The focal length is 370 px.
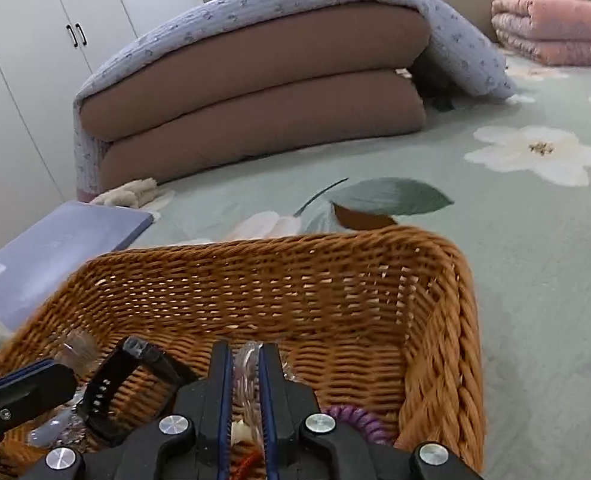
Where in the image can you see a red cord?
[238,472]

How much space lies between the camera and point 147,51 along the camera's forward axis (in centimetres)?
52.7

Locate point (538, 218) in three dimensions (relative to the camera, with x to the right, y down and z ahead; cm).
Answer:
(21.5, -2.1, 27.2)

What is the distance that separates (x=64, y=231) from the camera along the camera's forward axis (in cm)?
44.5

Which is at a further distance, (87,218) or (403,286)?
(87,218)

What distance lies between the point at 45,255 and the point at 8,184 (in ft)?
3.019

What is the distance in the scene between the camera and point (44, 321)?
22.7 centimetres

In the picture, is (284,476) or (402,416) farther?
(402,416)

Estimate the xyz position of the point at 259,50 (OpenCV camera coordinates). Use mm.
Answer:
(-47, -295, 515)

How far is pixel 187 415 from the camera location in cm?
7.6

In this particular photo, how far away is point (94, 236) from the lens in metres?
0.437

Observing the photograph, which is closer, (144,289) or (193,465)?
(193,465)

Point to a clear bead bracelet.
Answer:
(245, 370)

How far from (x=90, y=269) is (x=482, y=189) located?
0.374m

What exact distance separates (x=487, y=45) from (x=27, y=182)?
1417 mm

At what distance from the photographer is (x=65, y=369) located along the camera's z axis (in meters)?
0.139

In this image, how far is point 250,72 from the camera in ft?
1.742

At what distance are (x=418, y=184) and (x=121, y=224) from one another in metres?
0.383

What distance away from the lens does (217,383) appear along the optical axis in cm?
8.8
